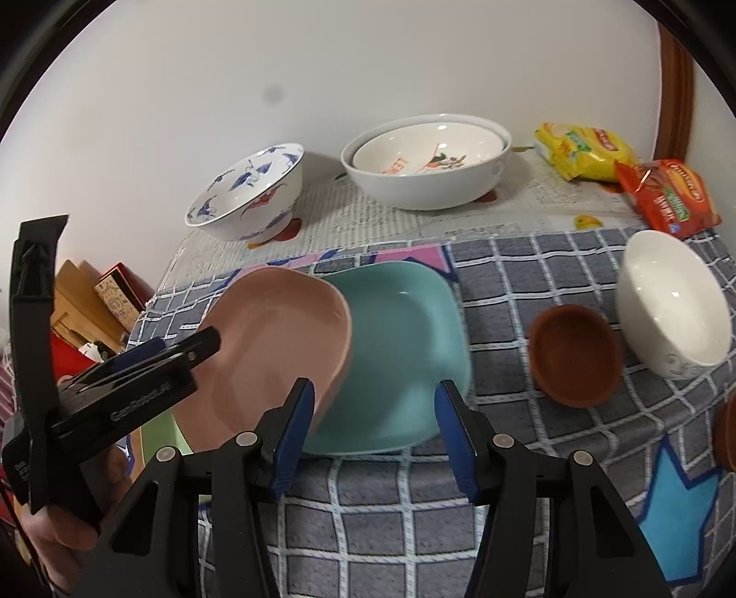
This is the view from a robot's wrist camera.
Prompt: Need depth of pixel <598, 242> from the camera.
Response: That's 0.207 m.

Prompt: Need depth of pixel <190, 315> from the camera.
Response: That's 0.281 m.

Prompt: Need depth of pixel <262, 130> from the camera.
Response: That's 0.336 m.

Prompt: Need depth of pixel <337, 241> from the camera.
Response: That's 0.302 m.

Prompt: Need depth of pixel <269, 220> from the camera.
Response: That's 0.302 m.

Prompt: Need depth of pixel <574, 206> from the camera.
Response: That's 0.250 m.

